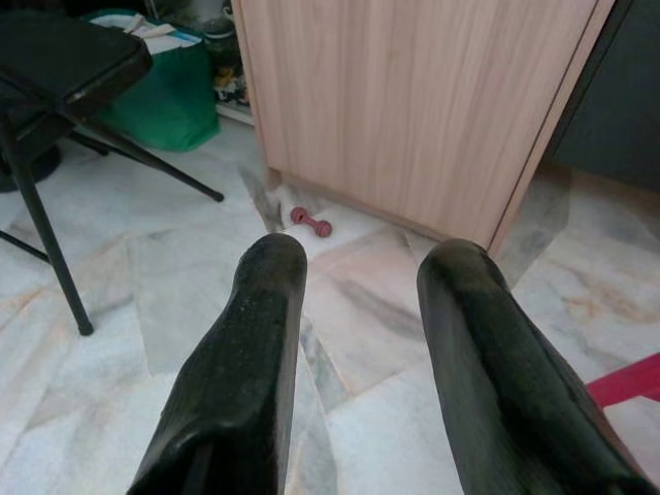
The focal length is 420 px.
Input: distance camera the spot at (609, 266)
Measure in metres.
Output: 0.953 metres
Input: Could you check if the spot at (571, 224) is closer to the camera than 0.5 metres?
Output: no
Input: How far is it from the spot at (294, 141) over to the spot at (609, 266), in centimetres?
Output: 76.8 centimetres
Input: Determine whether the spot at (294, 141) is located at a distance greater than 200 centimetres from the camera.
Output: no
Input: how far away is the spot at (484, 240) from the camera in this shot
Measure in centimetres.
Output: 84.9 centimetres
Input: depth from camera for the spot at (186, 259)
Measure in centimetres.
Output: 96.3 centimetres
